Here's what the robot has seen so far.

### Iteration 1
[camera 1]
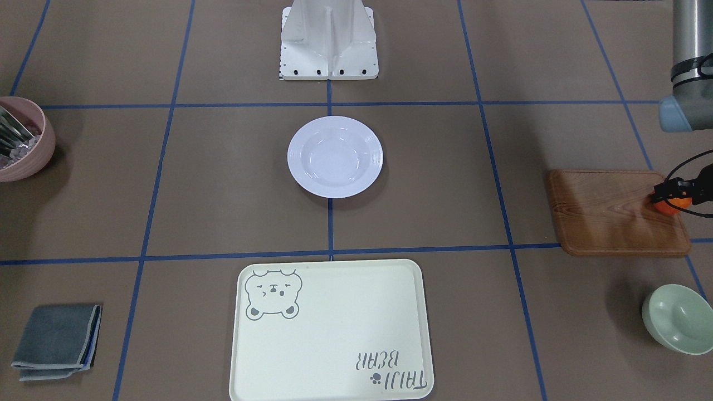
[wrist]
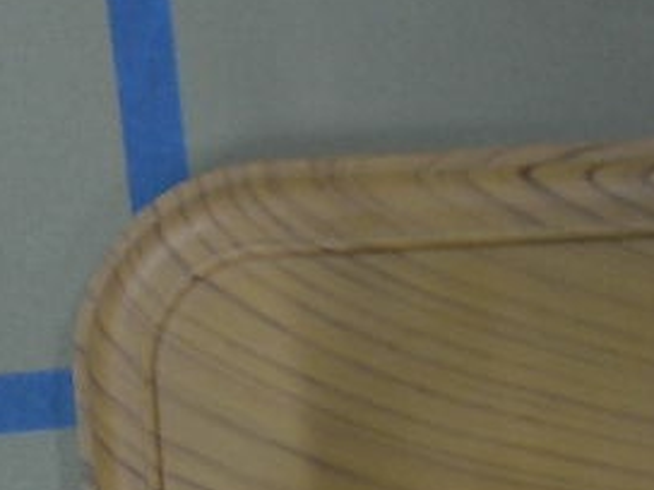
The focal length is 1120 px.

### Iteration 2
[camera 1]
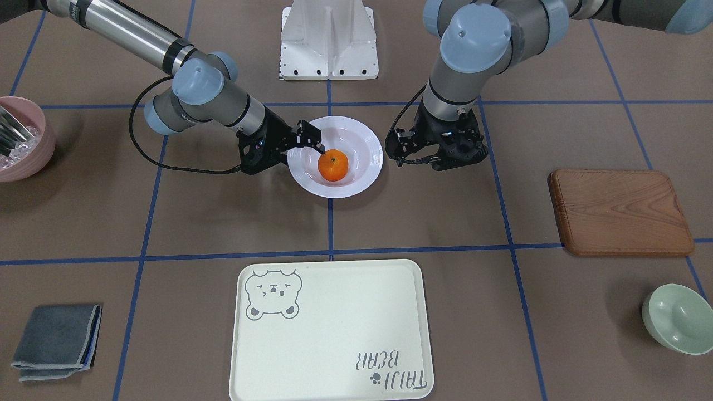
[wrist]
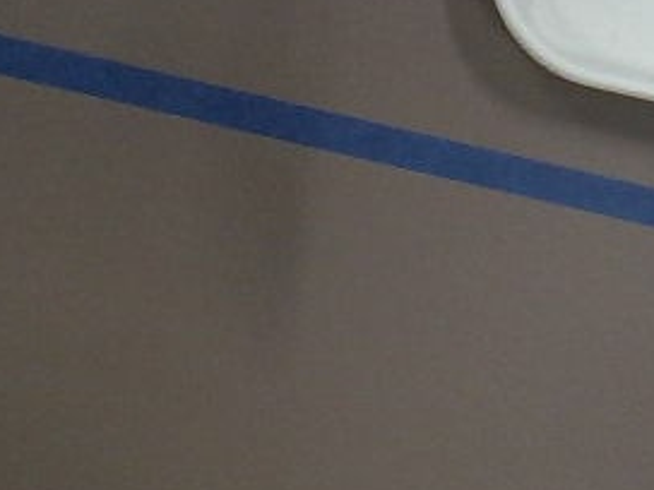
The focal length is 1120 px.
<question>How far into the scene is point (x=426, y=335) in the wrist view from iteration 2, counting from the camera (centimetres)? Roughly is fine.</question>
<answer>It's roughly 29 cm from the lens.</answer>
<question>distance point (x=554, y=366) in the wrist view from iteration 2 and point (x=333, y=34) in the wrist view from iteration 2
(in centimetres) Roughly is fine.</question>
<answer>Just about 10 cm.</answer>
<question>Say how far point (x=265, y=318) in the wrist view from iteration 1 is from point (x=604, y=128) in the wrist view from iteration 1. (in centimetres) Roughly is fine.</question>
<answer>About 6 cm.</answer>
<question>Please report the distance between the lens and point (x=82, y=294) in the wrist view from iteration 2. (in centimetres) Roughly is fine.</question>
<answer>Around 29 cm.</answer>
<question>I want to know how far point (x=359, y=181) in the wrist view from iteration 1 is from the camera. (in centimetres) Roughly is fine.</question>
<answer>17 cm.</answer>
